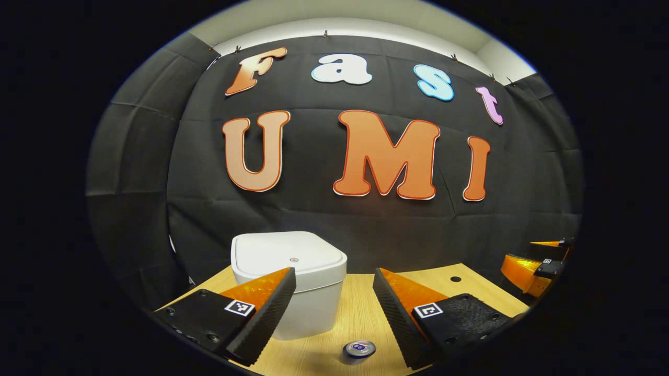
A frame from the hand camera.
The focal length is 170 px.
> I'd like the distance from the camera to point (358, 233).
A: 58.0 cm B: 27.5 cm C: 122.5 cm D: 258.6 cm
A: 58.0 cm
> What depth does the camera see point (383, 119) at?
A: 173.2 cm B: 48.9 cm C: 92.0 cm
B: 48.9 cm
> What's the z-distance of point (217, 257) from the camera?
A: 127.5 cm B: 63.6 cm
B: 63.6 cm
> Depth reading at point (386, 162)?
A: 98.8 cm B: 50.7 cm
B: 50.7 cm
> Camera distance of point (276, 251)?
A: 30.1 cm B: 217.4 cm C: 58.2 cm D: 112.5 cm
A: 30.1 cm
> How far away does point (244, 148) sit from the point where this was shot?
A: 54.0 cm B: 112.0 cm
A: 54.0 cm
